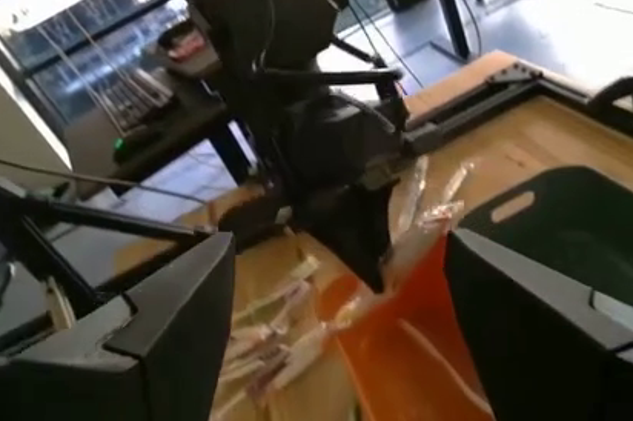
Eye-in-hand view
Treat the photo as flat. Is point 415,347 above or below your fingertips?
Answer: Below
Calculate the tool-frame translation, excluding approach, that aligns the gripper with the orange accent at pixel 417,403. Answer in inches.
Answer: Right by 3.4in; down by 11.3in
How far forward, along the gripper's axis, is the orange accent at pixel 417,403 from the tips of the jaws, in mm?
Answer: Around 229mm
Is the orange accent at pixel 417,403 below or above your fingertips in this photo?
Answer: Below
